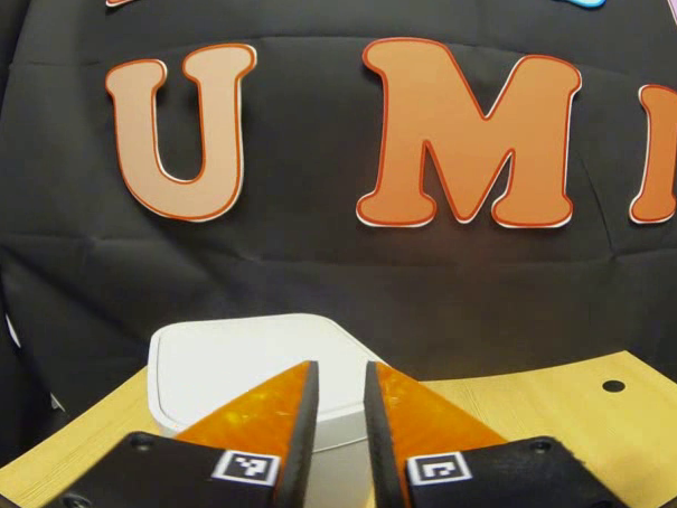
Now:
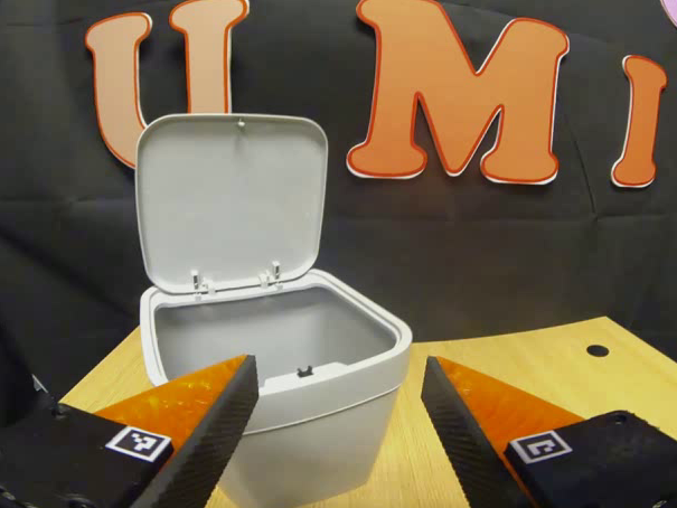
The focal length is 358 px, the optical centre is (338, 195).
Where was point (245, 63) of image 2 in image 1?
[256, 113]
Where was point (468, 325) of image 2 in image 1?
[484, 365]
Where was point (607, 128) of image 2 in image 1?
[623, 163]
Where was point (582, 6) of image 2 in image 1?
[593, 35]
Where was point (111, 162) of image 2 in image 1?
[132, 205]
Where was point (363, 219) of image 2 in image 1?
[375, 266]
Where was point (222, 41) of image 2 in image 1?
[232, 92]
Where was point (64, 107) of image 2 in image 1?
[86, 149]
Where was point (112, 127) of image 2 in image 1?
[133, 171]
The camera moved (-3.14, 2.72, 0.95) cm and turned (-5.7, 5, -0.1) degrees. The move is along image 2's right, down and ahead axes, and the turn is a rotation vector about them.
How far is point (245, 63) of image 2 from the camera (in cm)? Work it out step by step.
Same point in image 1: (256, 113)
Lens distortion: too large to triangulate
Estimated depth ≈ 49.8 cm
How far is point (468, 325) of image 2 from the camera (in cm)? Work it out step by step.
Same point in image 1: (484, 365)
Lens distortion: too large to triangulate
Estimated depth ≈ 67.3 cm
